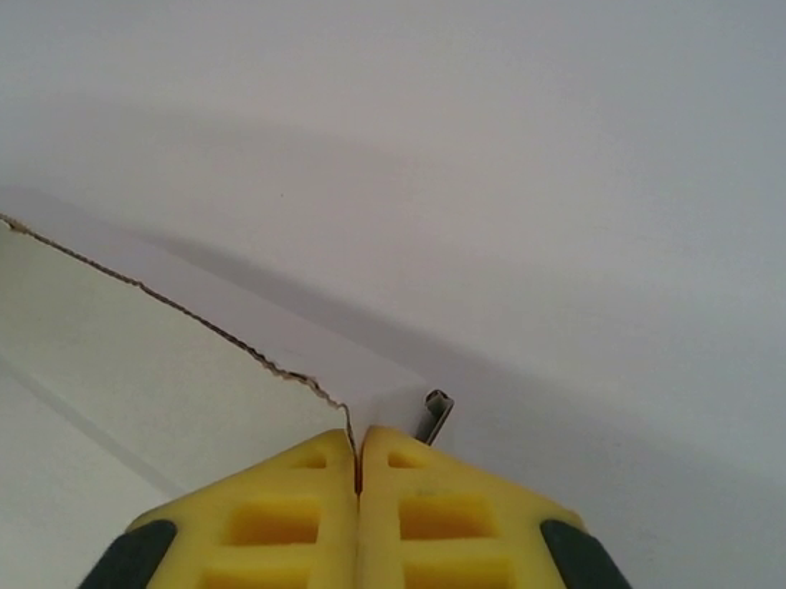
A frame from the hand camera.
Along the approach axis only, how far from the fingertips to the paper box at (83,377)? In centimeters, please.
12
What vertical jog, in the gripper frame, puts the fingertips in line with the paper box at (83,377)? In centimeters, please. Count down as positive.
9
